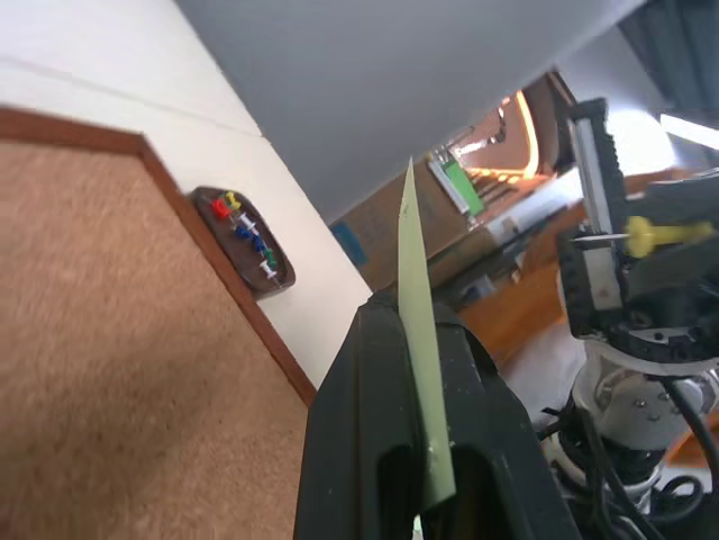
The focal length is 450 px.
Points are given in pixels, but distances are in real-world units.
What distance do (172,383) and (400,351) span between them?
0.508 ft

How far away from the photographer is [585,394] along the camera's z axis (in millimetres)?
269

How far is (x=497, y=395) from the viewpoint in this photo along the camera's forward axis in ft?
0.216

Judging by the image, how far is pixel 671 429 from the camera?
24.4 centimetres

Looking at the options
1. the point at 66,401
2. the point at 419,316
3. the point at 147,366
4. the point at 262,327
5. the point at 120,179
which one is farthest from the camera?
the point at 262,327

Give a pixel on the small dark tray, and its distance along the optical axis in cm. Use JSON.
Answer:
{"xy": [242, 242], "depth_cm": 32.9}

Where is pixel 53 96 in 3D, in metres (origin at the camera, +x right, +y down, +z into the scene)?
(-0.184, -0.107, 0.264)

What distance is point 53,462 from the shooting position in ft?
0.434

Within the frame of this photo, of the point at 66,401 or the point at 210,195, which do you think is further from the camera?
the point at 210,195

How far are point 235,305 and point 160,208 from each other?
0.239 ft

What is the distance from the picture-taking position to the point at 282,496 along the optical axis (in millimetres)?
209

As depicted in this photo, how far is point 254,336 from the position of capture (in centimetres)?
27.0

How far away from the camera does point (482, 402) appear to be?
0.063 m

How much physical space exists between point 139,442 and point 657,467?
287 mm

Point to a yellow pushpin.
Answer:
(653,235)

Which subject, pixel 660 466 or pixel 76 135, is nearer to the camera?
pixel 76 135

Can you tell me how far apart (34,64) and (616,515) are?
1.435ft

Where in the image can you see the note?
[417, 304]

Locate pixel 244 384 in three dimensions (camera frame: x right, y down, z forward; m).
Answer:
(-0.061, 0.059, 0.235)

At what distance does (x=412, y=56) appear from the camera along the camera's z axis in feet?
2.741
